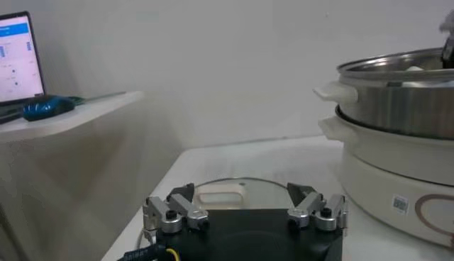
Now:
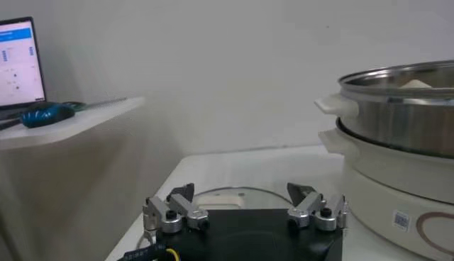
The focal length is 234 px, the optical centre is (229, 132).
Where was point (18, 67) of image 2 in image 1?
[16, 63]
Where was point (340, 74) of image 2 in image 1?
[339, 63]
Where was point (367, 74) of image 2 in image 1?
[366, 62]
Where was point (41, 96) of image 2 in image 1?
[40, 91]
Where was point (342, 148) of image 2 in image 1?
[342, 135]
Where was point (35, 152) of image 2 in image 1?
[36, 148]
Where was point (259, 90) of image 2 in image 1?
[258, 82]
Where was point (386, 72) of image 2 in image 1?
[385, 60]
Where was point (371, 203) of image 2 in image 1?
[370, 189]
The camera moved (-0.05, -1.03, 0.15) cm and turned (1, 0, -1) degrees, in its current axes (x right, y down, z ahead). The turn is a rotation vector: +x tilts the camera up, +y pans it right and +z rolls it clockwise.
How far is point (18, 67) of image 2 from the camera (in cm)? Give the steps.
In image 1: (16, 63)
Lens distortion: small
With the camera's turn undone = (16, 63) rotated by (-1, 0, 1) degrees = (18, 64)
Parallax in y = 64 - 67 = -3 px, too small to triangulate
Estimated depth ≈ 63.5 cm
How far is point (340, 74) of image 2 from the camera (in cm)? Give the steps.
In image 1: (339, 63)
Lens distortion: small
With the camera's turn undone = (339, 63) rotated by (-1, 0, 1) degrees = (340, 69)
Parallax in y = 69 - 74 = -5 px, too small to triangulate
Estimated depth ≈ 63.3 cm
